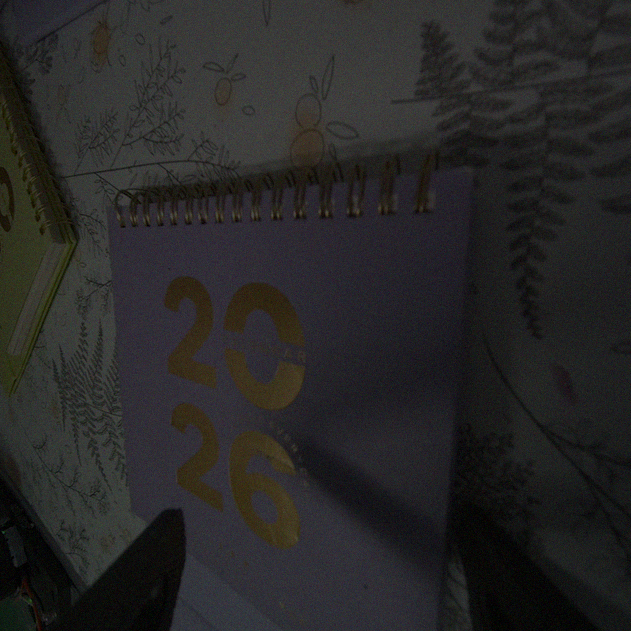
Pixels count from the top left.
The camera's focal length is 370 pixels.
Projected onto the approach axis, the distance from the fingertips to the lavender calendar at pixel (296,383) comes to 2.8 centimetres.
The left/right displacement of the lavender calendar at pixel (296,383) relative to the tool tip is 0.7 centimetres to the left.
